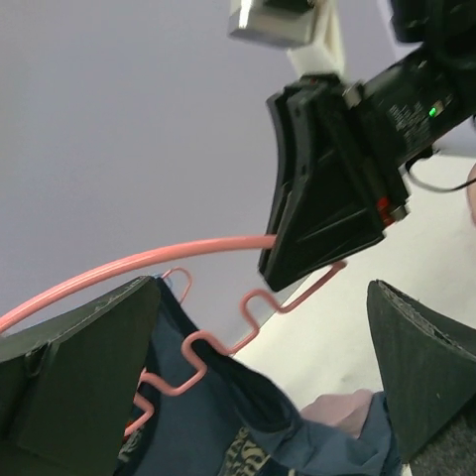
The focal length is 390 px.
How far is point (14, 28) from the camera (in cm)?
54.0
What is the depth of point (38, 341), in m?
0.08
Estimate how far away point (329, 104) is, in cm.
20.4
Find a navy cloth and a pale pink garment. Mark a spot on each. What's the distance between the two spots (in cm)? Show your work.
Navy cloth: pixel (234, 425), depth ≈ 53.3 cm
Pale pink garment: pixel (345, 412), depth ≈ 59.5 cm
Difference across the image ≈ 16.4 cm
Depth difference = 59.5 − 53.3 = 6.2 cm
Straight-line distance = √(difference across the image² + depth difference²) = √(16.4² + 6.2²) = 17.5 cm
